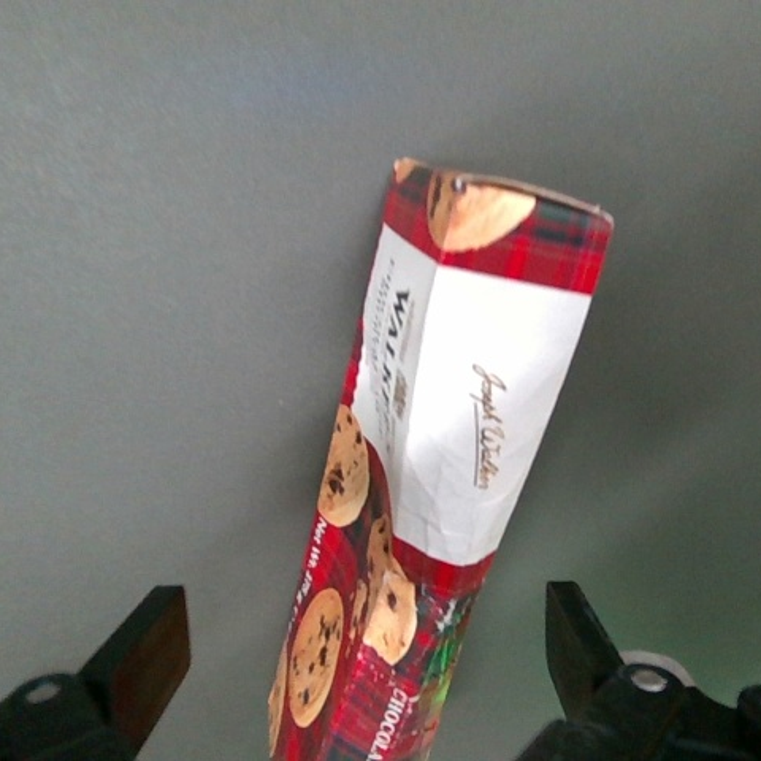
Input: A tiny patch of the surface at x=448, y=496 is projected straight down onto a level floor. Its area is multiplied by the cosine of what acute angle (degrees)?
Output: 22
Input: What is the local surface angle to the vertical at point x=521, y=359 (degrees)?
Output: 85
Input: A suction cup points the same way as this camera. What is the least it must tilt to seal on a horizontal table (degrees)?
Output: 21
